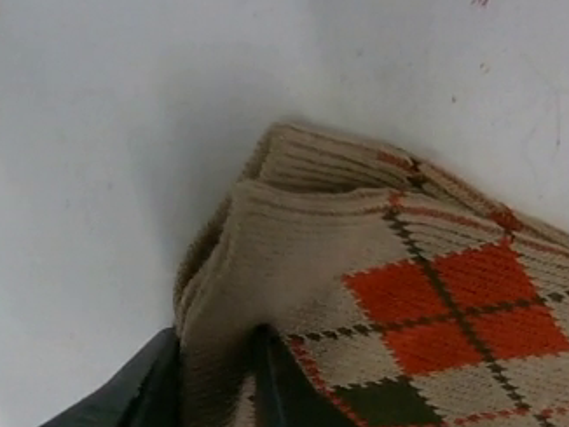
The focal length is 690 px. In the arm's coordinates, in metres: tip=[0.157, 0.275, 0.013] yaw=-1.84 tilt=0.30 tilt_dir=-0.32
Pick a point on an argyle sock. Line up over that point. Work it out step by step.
Argyle sock: pixel (475, 335)
Going straight down, the gripper lands at: (218, 346)
Error right in the image ≈ 0.053 m
Error up in the image ≈ 0.005 m
Image right, in the arm's axes = (cos(yaw), sin(yaw)) = (cos(-1.84), sin(-1.84)) = (-0.266, -0.964)
Image up, in the arm's axes = (-sin(yaw), cos(yaw)) = (0.964, -0.266)
Move = error right × image right + error up × image up = 0.053 × (-0.266, -0.964) + 0.005 × (0.964, -0.266) = (-0.009, -0.052) m
New position = tip + move = (0.157, 0.275) + (-0.009, -0.052) = (0.148, 0.223) m
Length of the move = √((-0.009)² + (-0.052)²) = 0.053 m
Lined up before moving (within 0.02 m)? 0.053 ≥ 0.02, so no
